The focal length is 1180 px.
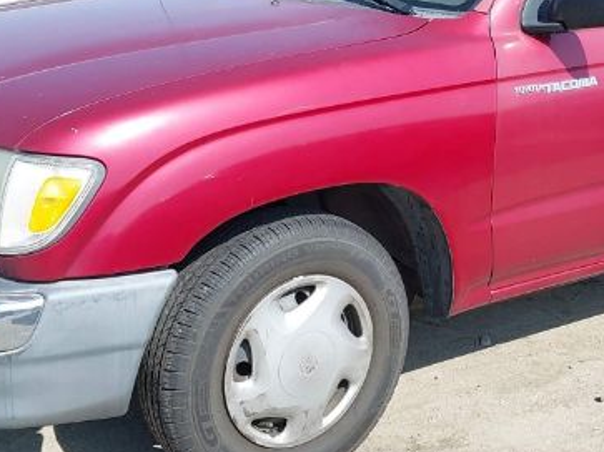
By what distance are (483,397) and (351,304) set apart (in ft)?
2.81

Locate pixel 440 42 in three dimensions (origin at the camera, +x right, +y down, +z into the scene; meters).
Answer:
(0.39, -0.52, 3.33)

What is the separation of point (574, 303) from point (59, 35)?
2.42 metres

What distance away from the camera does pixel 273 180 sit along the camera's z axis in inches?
118

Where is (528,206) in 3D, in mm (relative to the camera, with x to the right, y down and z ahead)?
(688, -58, 3565)

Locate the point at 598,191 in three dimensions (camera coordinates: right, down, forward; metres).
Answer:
(0.95, -0.11, 3.74)

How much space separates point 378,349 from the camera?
3.34 m

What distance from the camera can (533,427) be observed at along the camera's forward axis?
3.71 m

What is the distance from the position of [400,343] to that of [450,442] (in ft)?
1.42

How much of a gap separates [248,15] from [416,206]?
77 cm

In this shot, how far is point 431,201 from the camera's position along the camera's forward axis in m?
3.33

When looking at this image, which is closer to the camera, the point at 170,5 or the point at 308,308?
the point at 308,308

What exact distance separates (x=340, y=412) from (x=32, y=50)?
1.32 metres

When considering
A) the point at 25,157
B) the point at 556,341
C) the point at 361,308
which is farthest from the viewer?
the point at 556,341

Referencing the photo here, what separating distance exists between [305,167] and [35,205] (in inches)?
26.9

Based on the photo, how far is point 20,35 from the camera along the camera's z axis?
349cm

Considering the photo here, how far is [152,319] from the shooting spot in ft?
9.56

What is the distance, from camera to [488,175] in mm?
3425

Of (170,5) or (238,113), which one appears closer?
(238,113)

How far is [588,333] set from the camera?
14.7 feet

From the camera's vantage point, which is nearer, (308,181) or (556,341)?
(308,181)

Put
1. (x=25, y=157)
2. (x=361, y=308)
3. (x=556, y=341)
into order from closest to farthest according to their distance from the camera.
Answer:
(x=25, y=157), (x=361, y=308), (x=556, y=341)

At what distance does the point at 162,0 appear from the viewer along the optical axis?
391 centimetres
